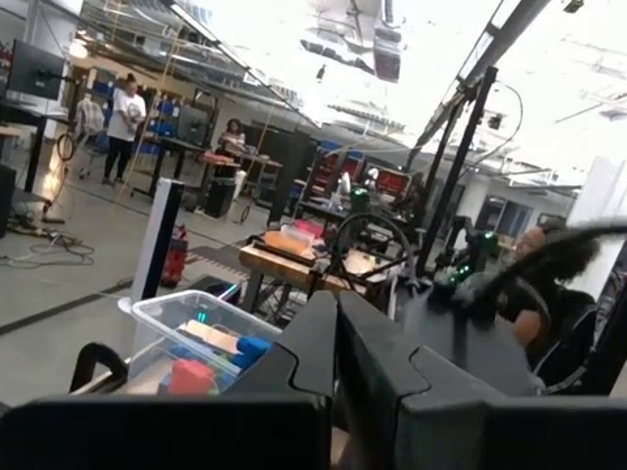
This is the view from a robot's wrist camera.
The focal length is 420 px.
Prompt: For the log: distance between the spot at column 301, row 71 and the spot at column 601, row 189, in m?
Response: Around 3.598 metres.

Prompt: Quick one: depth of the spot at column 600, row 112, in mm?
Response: Approximately 4465 millimetres.

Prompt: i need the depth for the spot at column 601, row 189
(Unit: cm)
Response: Roughly 434.5 centimetres.

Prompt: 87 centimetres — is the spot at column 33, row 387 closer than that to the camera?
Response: No.

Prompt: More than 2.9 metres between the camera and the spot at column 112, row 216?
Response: Yes.

